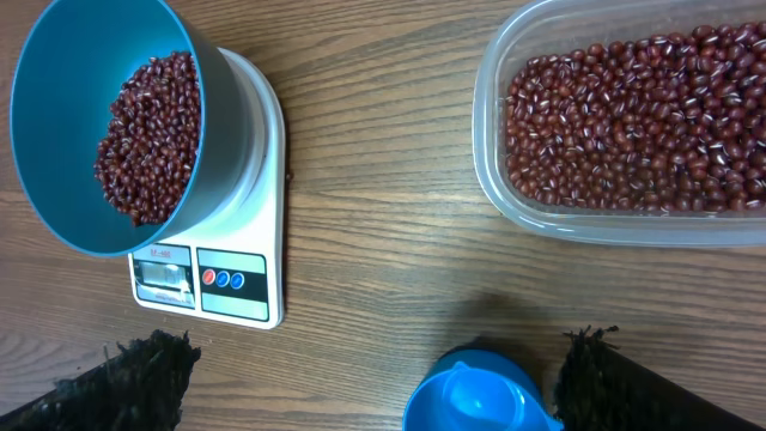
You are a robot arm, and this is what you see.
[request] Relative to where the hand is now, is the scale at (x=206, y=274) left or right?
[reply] left
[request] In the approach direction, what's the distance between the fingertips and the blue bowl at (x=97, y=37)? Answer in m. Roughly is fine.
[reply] roughly 0.22 m
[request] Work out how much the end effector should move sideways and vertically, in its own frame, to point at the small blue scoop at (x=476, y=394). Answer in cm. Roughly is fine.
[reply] right 7 cm and down 15 cm
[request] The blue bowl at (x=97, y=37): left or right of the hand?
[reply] left
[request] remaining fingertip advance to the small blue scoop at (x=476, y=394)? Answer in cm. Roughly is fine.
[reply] roughly 12 cm
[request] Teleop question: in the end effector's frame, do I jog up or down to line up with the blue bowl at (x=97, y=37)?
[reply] up
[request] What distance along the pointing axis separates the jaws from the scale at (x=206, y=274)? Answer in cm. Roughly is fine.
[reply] roughly 20 cm
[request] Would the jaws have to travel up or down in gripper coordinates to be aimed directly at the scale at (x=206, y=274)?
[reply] down
